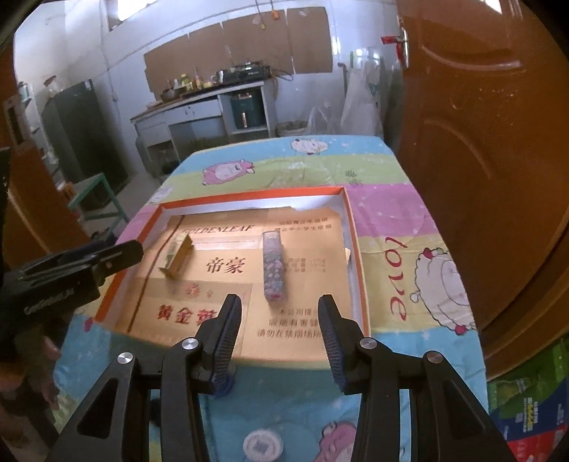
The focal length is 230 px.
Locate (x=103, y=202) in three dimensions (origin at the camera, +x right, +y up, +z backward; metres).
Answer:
(-2.049, 0.354, -1.955)

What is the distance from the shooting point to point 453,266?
8.69 inches

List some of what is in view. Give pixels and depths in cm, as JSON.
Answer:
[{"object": "sheep-print tablecloth", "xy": [395, 218], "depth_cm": 29.5}, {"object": "floral tube", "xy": [272, 265], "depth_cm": 23.1}, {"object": "gold box", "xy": [181, 255], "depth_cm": 26.9}]

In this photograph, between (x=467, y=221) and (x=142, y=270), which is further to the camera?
(x=467, y=221)

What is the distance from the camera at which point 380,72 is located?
1.067 metres

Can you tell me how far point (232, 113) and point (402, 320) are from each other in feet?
5.857

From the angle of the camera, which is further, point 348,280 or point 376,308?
point 348,280

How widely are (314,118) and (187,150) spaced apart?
4.058ft

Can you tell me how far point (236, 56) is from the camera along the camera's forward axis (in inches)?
60.86

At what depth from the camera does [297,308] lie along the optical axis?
0.214m

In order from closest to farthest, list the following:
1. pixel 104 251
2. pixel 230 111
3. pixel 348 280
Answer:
pixel 104 251, pixel 348 280, pixel 230 111

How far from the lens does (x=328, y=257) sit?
253 millimetres

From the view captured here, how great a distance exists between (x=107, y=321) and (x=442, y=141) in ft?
2.941

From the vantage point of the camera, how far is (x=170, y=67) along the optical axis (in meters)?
1.582

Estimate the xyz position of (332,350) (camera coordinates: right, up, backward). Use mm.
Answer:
(20, -49, -83)

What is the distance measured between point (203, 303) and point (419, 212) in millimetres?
322

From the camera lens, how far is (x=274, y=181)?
0.403 metres

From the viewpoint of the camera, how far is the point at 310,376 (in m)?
0.163
